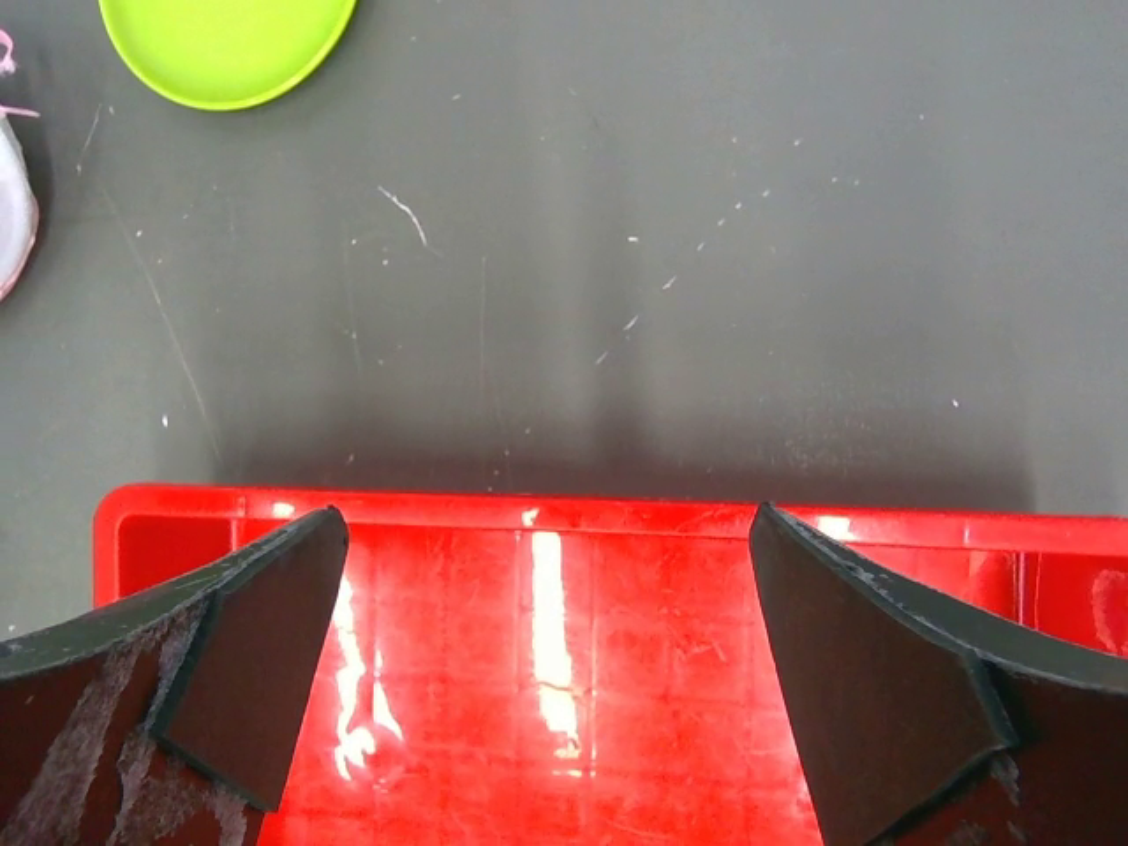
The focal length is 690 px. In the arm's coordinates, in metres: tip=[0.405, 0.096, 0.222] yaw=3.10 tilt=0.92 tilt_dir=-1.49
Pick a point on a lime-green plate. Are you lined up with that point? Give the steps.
Lime-green plate: pixel (208, 53)
Going straight down, the gripper lands at: (617, 485)
Error right in the picture ~ -0.220 m
Error up in the picture ~ 0.232 m
Picture right, in the arm's axes = (cos(yaw), sin(yaw)) = (cos(3.10), sin(3.10)) = (-0.999, 0.042)
Picture up, in the arm's axes = (-sin(yaw), cos(yaw)) = (-0.042, -0.999)
Move = error right * picture right + error up * picture up = -0.220 * (-0.999, 0.042) + 0.232 * (-0.042, -0.999) = (0.210, -0.241) m
New position = tip + move = (0.405, 0.096) + (0.210, -0.241) = (0.615, -0.145) m
Distance to move = sqrt(0.210**2 + (-0.241)**2) = 0.320 m
Lined up (within 0.02 m)? 0.320 >= 0.02, so no
